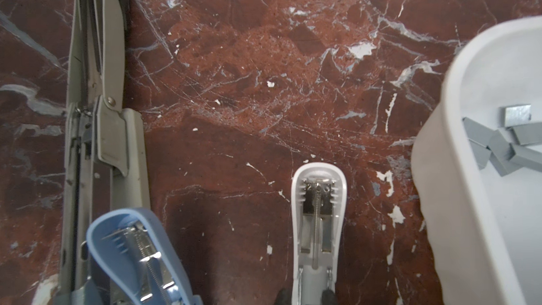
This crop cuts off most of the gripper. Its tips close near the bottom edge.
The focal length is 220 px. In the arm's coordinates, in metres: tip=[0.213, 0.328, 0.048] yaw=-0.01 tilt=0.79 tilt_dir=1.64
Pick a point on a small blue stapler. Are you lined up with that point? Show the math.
Small blue stapler: pixel (131, 246)
Where the gripper would land if lowered straight down: (300, 299)
Gap right in the picture ~ -0.088 m
Gap up in the picture ~ 0.021 m
Picture right, in the arm's axes = (cos(yaw), sin(yaw)) = (cos(-0.01), sin(-0.01)) = (1.000, -0.010)
Picture up, in the arm's axes = (-sin(yaw), cos(yaw)) = (0.010, 1.000)
Move = gap right * picture right + gap up * picture up = -0.088 * (1.000, -0.010) + 0.021 * (0.010, 1.000) = (-0.088, 0.022) m
Goal = tip + move = (0.213, 0.328) + (-0.088, 0.022) = (0.125, 0.350) m
Length of the move = sqrt((-0.088)**2 + 0.022**2) = 0.091 m
Lined up (within 0.02 m)? 0.091 >= 0.02, so no
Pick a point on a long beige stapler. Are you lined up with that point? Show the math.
Long beige stapler: pixel (96, 126)
Where the gripper would land if lowered straight down: (300, 299)
Gap right in the picture ~ -0.123 m
Gap up in the picture ~ 0.086 m
Picture right, in the arm's axes = (cos(yaw), sin(yaw)) = (cos(-0.01), sin(-0.01)) = (1.000, -0.010)
Picture up, in the arm's axes = (-sin(yaw), cos(yaw)) = (0.010, 1.000)
Move = gap right * picture right + gap up * picture up = -0.123 * (1.000, -0.010) + 0.086 * (0.010, 1.000) = (-0.122, 0.087) m
Goal = tip + move = (0.213, 0.328) + (-0.122, 0.087) = (0.091, 0.415) m
Length of the move = sqrt((-0.122)**2 + 0.087**2) = 0.150 m
Lined up (within 0.02 m)? 0.150 >= 0.02, so no
